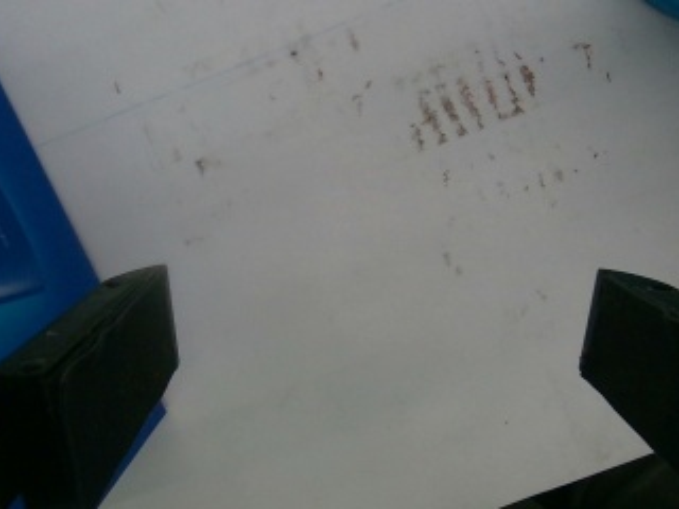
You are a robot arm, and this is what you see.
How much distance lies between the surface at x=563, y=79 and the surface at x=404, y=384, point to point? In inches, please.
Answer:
7.5 in.
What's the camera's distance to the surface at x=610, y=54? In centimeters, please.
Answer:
24.7 cm.
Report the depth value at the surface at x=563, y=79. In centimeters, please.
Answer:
24.8 cm.
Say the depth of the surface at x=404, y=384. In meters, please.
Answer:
0.270 m.
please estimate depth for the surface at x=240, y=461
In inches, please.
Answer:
10.8 in.
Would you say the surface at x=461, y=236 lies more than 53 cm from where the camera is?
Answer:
No.
